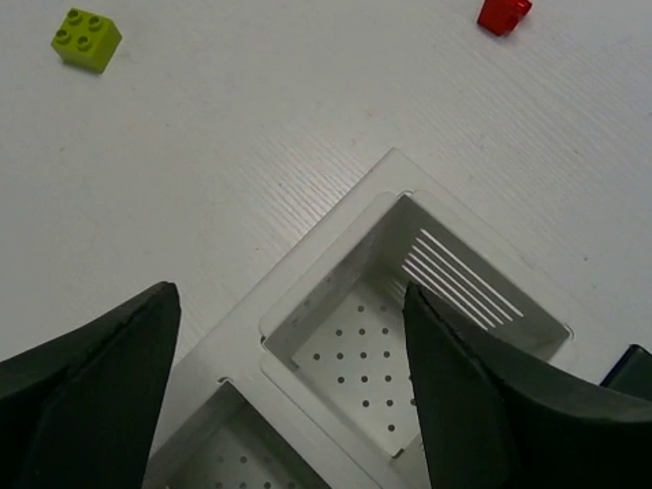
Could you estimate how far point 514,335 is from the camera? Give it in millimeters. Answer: approx. 219 millimeters
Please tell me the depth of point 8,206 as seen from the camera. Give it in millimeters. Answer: approx. 338 millimeters
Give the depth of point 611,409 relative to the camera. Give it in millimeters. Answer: approx. 69 millimeters
